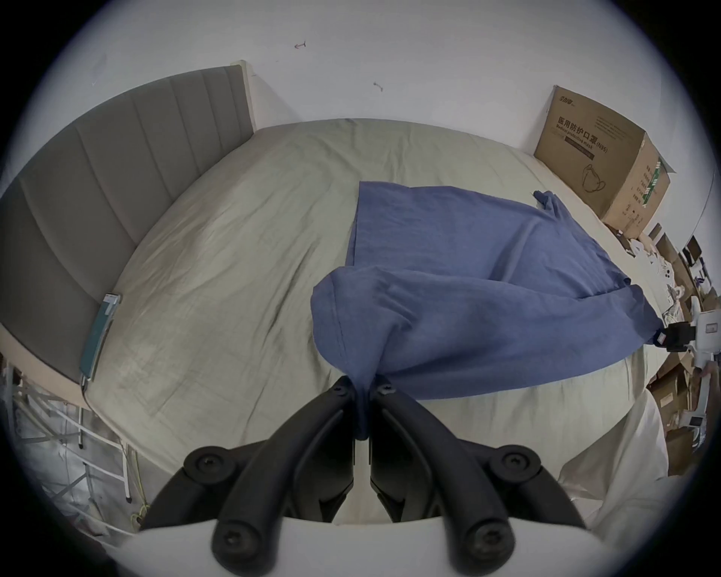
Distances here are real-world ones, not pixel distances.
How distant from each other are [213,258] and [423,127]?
0.916 m

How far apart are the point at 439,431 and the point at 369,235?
9.74 inches

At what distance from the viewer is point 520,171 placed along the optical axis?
0.523 meters

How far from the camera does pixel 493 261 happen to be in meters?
0.249

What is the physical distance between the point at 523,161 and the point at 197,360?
1153mm

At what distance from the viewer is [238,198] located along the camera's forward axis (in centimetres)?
34.9

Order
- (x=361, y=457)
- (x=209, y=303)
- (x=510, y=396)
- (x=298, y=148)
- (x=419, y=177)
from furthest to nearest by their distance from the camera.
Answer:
1. (x=298, y=148)
2. (x=419, y=177)
3. (x=209, y=303)
4. (x=510, y=396)
5. (x=361, y=457)

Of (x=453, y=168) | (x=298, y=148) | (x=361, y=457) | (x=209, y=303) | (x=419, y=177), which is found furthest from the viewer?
(x=298, y=148)

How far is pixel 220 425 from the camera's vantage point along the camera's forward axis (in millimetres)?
141

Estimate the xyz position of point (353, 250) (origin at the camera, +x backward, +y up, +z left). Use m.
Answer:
(-0.262, 0.049, 0.009)

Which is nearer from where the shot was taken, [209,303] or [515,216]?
[209,303]

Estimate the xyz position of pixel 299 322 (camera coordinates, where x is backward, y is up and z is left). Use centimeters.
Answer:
(-20.6, -3.3, 6.1)

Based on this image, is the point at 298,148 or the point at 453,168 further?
the point at 298,148

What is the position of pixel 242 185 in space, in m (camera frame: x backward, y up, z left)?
(-0.381, 0.224, 0.255)

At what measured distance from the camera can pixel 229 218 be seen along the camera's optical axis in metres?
0.312

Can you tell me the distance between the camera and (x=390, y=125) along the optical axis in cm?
69.1

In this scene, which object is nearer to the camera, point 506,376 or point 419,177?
point 506,376

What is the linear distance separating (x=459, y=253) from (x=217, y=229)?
1.216 ft

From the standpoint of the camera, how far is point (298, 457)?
0.048 metres

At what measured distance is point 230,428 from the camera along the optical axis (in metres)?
0.141

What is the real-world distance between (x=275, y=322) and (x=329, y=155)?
0.439 meters

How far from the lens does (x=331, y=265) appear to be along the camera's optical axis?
24.9cm
